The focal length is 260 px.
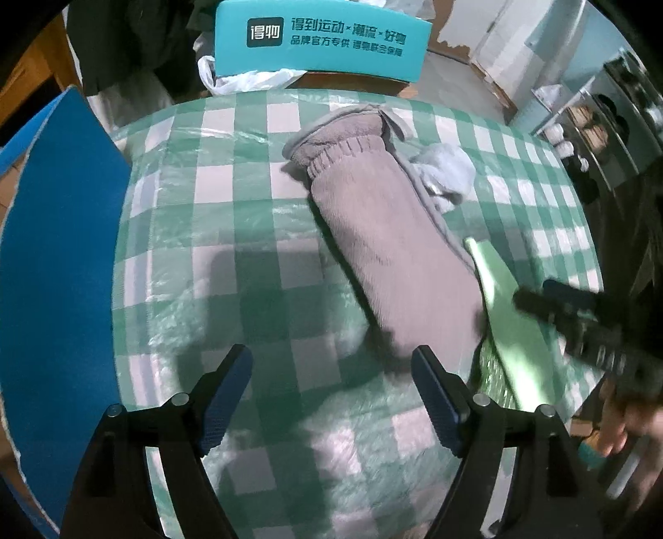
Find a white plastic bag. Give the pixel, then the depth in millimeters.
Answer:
[245,78], 272 millimeters

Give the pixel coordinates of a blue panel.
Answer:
[57,257]

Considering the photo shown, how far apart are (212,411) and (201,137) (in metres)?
0.20

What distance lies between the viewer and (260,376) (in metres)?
0.15

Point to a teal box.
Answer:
(323,37)

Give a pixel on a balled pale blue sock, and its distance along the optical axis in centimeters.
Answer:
(448, 170), 16.4 centimeters

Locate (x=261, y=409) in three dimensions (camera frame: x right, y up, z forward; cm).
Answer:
(-4.4, -8.2, 14.2)

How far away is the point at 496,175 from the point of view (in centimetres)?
23.6

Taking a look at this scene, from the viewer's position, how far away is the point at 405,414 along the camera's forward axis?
0.16 m

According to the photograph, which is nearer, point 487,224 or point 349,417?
point 349,417

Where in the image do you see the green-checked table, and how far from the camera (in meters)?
[248, 257], 0.165 meters

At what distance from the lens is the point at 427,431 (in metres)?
0.16

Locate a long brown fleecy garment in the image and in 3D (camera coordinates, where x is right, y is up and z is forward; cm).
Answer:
(385,245), at (3.2, 1.9, 14.2)

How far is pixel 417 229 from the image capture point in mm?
158

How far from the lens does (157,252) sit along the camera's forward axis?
0.466 feet

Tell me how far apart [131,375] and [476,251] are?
0.27 metres

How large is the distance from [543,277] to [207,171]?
0.36 m

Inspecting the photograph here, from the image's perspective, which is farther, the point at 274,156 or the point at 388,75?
the point at 388,75

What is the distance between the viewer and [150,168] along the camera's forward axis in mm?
155

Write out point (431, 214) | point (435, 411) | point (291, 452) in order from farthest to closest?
point (431, 214) → point (291, 452) → point (435, 411)

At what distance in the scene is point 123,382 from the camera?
12.3cm

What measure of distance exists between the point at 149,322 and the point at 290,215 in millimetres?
124

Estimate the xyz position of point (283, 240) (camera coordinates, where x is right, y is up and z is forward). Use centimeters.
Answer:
(-3.3, 2.7, 17.5)
